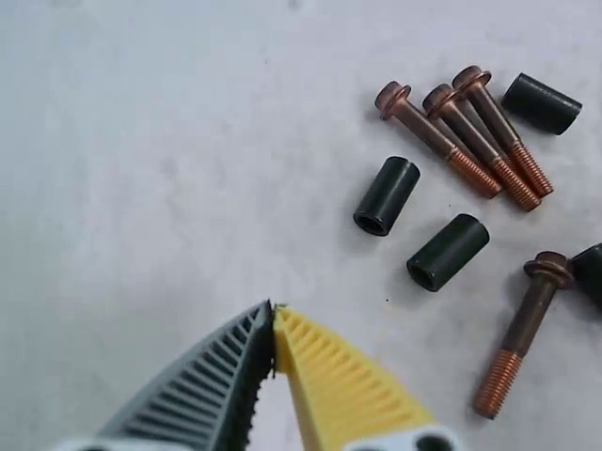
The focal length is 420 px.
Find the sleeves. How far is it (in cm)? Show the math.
Pixel: (386, 196)
Opposite edges: (366, 231), (407, 159)
Apparent span = √((407 - 366)² + (231 - 159)²) = 83 px
Real span ≈ 3.7 cm
Depth = focal length × real span / apparent span = 420 × 3.7 / 83 = 18.7 cm
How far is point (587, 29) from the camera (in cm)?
23.4
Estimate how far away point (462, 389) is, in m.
0.174
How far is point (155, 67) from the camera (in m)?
0.235
